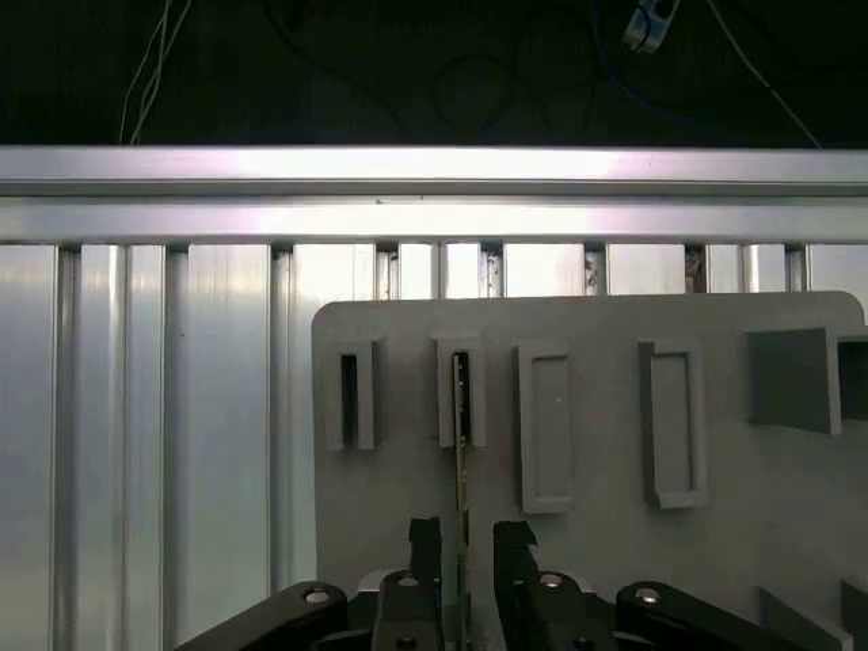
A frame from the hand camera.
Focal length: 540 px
Prompt: After a pan to centre the white power strip that stops halfway, on which side of centre does the white power strip remain, right or left?
Response: right

Prompt: After mirroring the image left-to-right, is the white power strip on the left or right side?
Response: left

